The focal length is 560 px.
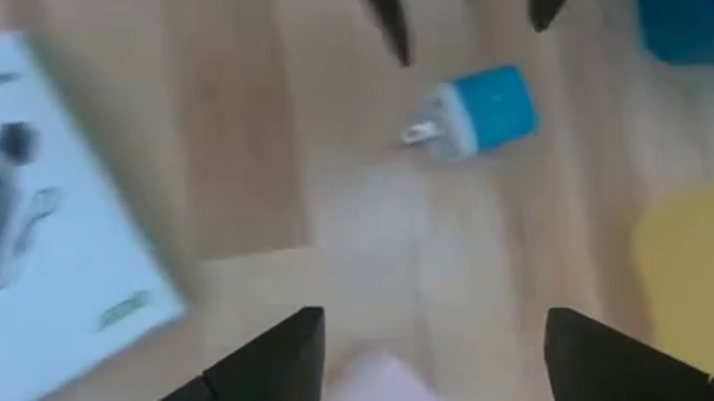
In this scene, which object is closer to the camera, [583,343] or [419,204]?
[583,343]

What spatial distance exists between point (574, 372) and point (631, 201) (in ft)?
0.705

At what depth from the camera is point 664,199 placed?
0.281 metres

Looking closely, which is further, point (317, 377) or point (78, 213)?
point (78, 213)

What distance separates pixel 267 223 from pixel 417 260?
0.067m

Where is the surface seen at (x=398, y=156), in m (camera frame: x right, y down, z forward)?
(0.019, -0.019, 0.252)

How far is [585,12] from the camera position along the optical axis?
0.941 feet

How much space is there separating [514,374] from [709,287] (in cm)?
12.0

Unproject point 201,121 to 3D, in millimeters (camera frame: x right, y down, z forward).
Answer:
(-64, -32, 236)

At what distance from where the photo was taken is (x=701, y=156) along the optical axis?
290 millimetres

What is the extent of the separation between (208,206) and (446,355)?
4.74 inches

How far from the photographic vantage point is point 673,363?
0.249 ft

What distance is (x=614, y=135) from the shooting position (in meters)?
0.279

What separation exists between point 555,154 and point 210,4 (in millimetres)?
172

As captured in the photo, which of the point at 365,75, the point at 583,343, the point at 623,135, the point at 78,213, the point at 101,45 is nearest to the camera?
the point at 583,343

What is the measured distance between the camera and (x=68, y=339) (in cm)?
19.8

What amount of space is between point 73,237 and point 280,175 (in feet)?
0.268

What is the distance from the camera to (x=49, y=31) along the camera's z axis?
228 millimetres

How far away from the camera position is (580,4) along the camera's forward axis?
287 mm

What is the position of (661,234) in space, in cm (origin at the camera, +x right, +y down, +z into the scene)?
(15.5, 1.7, 27.6)

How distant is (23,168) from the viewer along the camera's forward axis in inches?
8.02

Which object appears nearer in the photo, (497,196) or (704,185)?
(497,196)

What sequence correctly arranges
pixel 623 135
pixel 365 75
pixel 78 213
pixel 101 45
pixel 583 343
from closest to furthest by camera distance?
pixel 583 343 < pixel 78 213 < pixel 101 45 < pixel 365 75 < pixel 623 135
